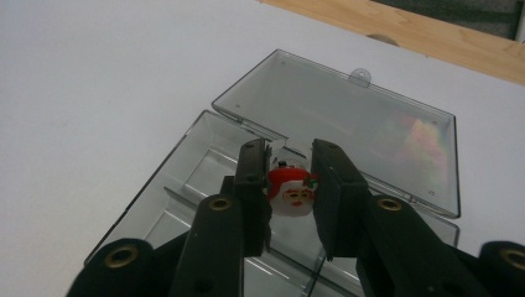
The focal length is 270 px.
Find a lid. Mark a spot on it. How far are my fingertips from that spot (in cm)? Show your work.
Where the fingertips would meet: at (283, 164), depth ≈ 11.2 cm
Lid: at (296, 100), depth ≈ 25.9 cm
Ahead = object depth - fingertip depth = 25.9 - 11.2 = 14.7 cm
Right of the fingertips ≈ 2.4 cm
Down from the fingertips ≈ -5.2 cm
Straight-line distance = sqrt(ahead^2 + right^2 + down^2) = sqrt(14.7^2 + 2.4^2 + (-5.2)^2) = 15.8 cm
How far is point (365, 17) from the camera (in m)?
0.343
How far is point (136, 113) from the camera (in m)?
0.253
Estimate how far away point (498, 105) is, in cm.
25.5
